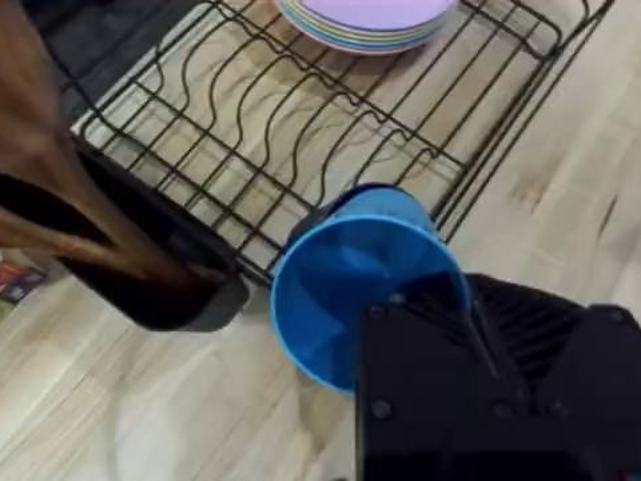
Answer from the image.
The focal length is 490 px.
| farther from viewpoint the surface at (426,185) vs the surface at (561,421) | The surface at (426,185). |
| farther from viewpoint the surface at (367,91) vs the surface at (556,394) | The surface at (367,91). |
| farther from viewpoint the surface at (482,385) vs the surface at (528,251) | The surface at (528,251). |
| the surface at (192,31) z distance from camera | 449 mm. |
